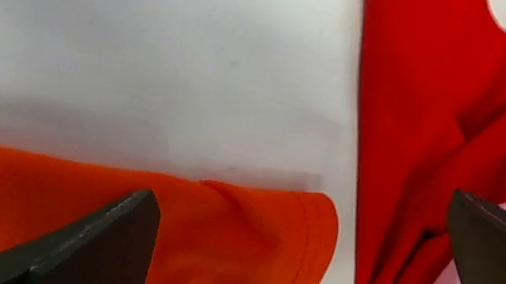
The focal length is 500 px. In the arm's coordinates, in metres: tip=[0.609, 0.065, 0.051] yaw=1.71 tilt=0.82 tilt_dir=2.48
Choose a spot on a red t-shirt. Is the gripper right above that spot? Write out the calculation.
Red t-shirt: pixel (428, 109)
Going straight down, the gripper lands at: (233, 161)
Gap right in the picture: about 0.093 m
Gap up in the picture: about 0.005 m
Picture right, in the arm's axes = (cos(yaw), sin(yaw)) = (cos(1.71), sin(1.71)) = (-0.139, 0.990)
Picture up, in the arm's axes = (-sin(yaw), cos(yaw)) = (-0.990, -0.139)
Move = gap right * picture right + gap up * picture up = 0.093 * (-0.139, 0.990) + 0.005 * (-0.990, -0.139) = (-0.018, 0.091) m
Goal = tip + move = (0.609, 0.065) + (-0.018, 0.091) = (0.591, 0.156) m
Distance to move = sqrt((-0.018)^2 + 0.091^2) = 0.093 m
Lined up (within 0.02 m)? 0.093 >= 0.02, so no
